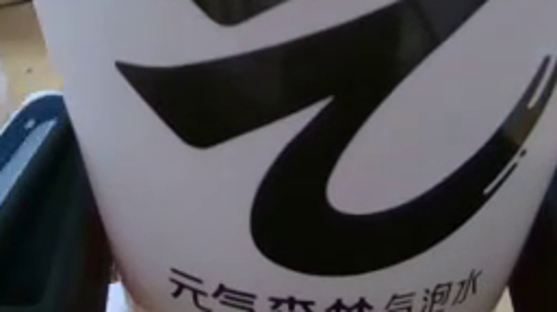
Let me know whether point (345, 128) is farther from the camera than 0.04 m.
yep
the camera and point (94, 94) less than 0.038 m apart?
nope
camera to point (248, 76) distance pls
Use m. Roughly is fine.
0.07
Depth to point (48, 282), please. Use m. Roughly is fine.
0.08
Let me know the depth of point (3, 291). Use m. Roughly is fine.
0.08
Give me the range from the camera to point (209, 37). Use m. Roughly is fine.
0.06
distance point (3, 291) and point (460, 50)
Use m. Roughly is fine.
0.06
